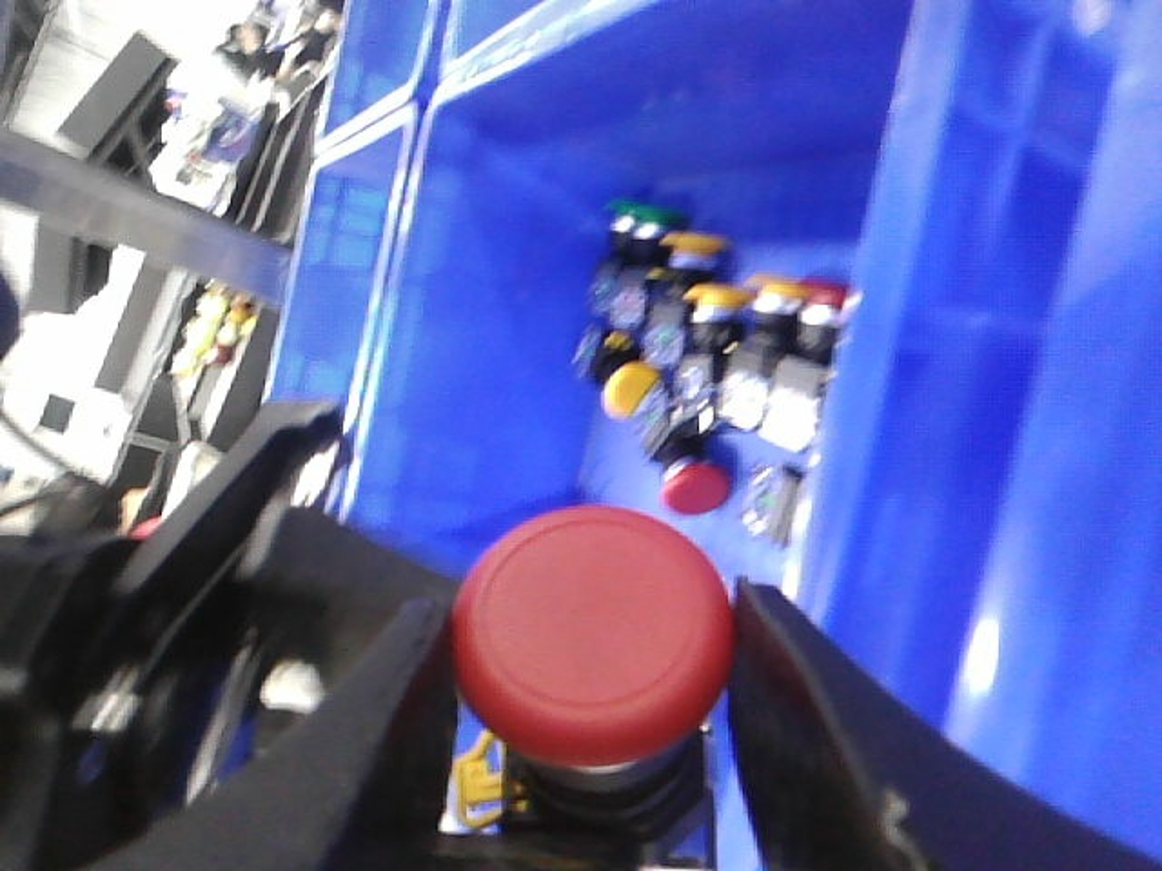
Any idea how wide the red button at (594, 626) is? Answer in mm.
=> 34
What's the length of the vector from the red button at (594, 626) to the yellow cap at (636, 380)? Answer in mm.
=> 430
